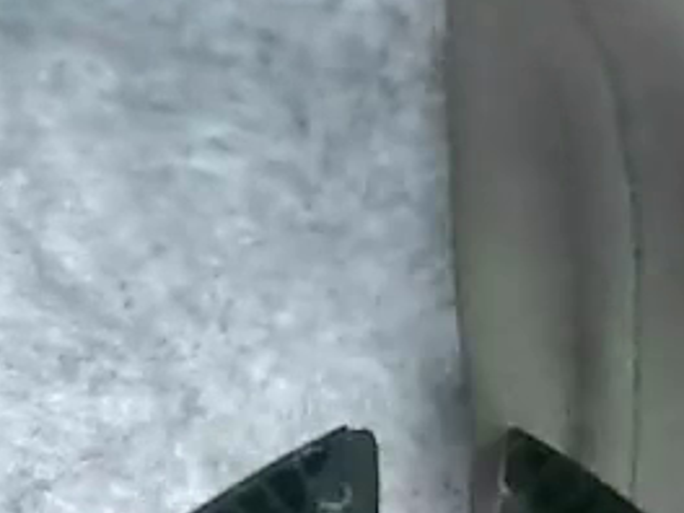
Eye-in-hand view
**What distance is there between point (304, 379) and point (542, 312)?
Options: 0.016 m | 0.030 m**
0.030 m

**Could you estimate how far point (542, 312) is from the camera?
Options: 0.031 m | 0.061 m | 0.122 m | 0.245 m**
0.122 m

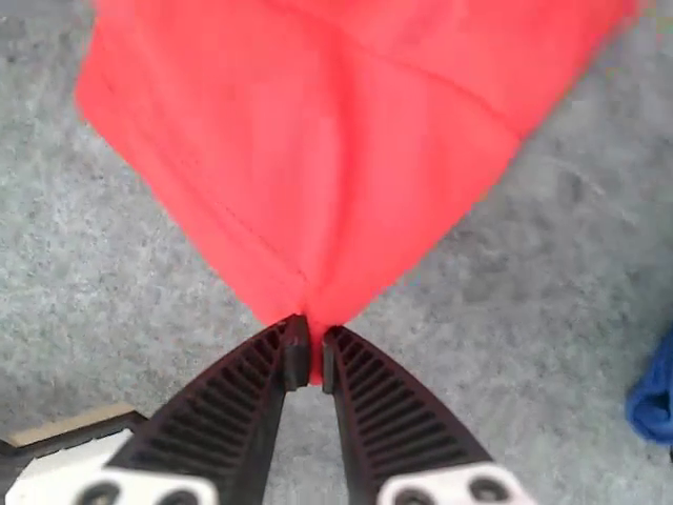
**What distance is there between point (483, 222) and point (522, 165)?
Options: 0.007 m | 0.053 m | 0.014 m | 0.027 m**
0.027 m

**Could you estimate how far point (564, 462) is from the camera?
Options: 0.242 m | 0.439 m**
0.242 m

